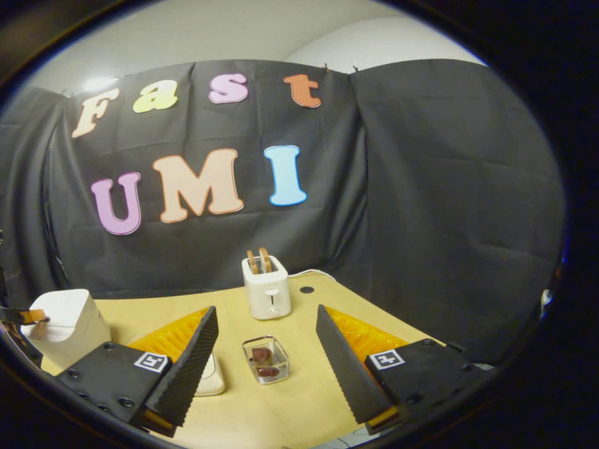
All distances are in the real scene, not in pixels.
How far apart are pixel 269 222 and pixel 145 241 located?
570mm

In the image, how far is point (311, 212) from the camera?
0.917 m

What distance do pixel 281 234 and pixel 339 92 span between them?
1.002 meters

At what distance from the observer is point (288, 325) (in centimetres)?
53.7

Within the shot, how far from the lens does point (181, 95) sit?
0.641 metres

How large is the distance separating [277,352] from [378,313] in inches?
14.38

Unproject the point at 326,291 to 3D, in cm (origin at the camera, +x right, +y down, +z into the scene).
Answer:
(11.4, 29.6, 74.3)

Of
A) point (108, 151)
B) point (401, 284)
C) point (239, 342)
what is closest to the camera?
point (239, 342)

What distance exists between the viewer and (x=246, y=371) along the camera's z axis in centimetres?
33.3

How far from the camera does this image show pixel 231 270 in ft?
2.780

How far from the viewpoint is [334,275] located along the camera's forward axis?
1018 mm

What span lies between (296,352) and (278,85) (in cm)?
130.4

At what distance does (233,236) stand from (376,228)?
73.9 cm

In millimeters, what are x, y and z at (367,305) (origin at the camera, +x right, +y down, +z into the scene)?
(247, 316, 620)

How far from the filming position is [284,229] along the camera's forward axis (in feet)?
2.920

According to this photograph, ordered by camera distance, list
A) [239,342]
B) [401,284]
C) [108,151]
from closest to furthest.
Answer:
[239,342]
[108,151]
[401,284]

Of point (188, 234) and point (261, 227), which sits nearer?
point (188, 234)

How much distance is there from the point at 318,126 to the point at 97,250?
50.80 inches

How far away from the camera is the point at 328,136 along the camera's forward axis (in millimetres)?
937

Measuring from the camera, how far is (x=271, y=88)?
82.2cm

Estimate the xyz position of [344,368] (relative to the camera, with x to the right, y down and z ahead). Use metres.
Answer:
(0.028, 0.084, 0.077)

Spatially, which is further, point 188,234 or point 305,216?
point 305,216

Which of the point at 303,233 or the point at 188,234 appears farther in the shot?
the point at 303,233
